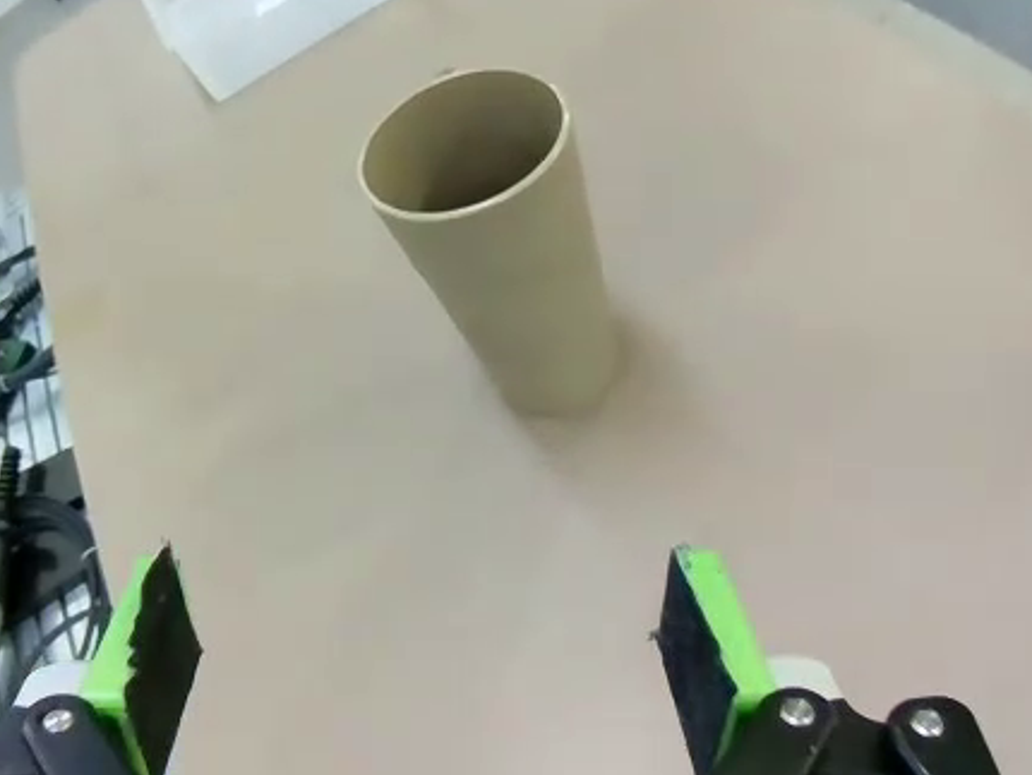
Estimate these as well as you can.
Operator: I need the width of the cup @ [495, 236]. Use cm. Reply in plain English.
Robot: The span of the cup @ [495, 236] from edge to edge is 7.5 centimeters.
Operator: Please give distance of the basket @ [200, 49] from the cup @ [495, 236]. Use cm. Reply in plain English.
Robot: The straight-line distance between the basket @ [200, 49] and the cup @ [495, 236] is 45.5 centimeters.
